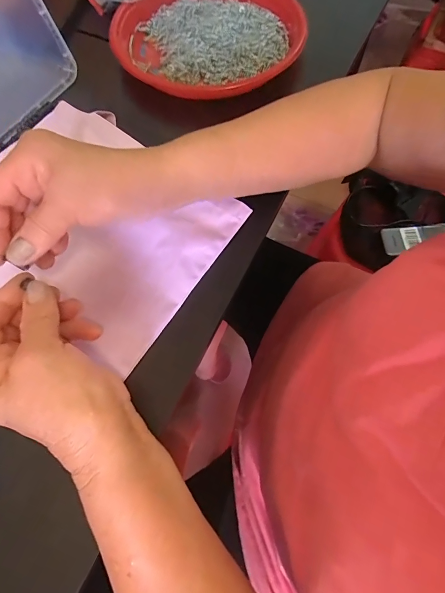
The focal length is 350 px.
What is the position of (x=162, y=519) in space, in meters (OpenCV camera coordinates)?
(-0.035, 0.129, 0.219)

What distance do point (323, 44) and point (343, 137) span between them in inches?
18.88

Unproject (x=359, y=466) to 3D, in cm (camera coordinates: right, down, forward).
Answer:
(8.3, 10.1, 22.0)

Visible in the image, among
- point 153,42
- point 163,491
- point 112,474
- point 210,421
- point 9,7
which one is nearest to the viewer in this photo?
point 112,474

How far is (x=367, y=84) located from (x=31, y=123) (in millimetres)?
357

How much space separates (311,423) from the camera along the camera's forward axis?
10.76 inches

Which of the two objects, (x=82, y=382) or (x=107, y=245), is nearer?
(x=82, y=382)

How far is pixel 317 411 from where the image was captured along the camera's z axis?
27.0 centimetres

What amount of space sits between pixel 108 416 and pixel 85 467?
29 millimetres

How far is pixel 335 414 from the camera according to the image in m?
0.25

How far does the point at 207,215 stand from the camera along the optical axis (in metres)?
0.33

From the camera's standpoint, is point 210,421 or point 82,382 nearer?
point 82,382

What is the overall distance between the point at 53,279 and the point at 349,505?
0.29m

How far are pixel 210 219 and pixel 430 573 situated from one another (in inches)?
10.77

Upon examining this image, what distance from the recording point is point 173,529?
224mm

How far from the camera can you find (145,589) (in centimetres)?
21.1

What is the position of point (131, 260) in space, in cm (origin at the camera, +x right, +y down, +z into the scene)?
(-7.9, -3.3, 29.9)

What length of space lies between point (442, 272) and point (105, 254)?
263mm

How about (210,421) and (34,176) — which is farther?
(210,421)

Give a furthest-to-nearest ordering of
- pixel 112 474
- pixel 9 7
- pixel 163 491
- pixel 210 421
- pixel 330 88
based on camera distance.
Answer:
pixel 210 421 → pixel 9 7 → pixel 330 88 → pixel 163 491 → pixel 112 474

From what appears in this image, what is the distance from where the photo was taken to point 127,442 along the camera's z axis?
0.741 feet

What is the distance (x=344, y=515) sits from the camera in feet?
0.72

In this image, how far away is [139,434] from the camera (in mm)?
240
